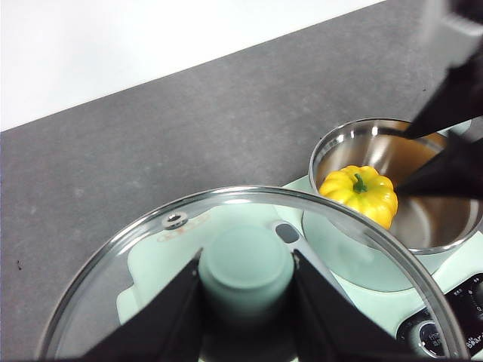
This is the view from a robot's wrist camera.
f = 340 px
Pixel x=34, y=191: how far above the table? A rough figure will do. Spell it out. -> zero centimetres
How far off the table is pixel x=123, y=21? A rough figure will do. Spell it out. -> twelve centimetres
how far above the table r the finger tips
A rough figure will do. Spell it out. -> twenty-seven centimetres
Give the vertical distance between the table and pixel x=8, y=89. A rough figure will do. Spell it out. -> seven centimetres
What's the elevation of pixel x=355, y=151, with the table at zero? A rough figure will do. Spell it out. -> twelve centimetres
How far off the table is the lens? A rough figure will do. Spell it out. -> forty centimetres
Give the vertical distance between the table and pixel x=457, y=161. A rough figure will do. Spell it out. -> twenty centimetres
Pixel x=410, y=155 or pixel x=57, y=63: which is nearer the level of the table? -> pixel x=57, y=63
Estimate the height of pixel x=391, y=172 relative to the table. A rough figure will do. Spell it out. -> ten centimetres
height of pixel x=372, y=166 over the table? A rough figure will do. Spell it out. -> ten centimetres
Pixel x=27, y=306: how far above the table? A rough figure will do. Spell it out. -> zero centimetres
